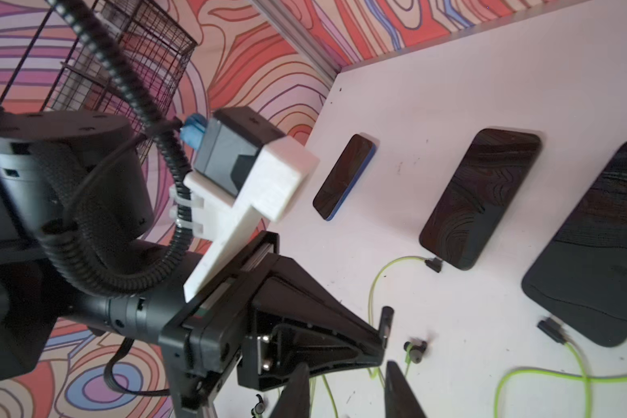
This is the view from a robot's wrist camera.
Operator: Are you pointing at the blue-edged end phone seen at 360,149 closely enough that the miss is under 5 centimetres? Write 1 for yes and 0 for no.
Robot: 1
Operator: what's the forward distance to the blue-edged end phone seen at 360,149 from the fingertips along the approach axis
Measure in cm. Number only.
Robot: 41.3
